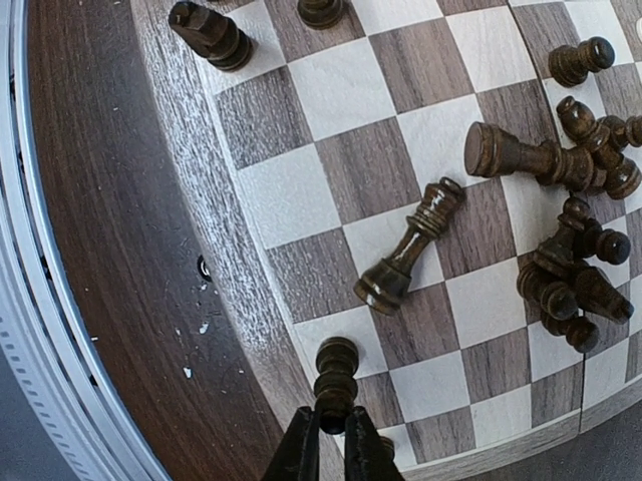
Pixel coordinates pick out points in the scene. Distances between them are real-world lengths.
Question: The point at (233, 103) to the point at (574, 345), how far?
Answer: ~6 in

Question: The point at (200, 265) to the point at (369, 379), how far?
Answer: ~4 in

Question: The point at (169, 310) to the point at (380, 368), how far?
Answer: ~4 in

Question: Judge whether the point at (574, 345) lies more than 2.8 in away from the camera. (Y/N)
Answer: Y

Question: How far into the scene is the point at (169, 310), counting from the camera?
Answer: ~6 in

Question: How far away from the viewer does the point at (200, 265) sit?
Answer: ~6 in

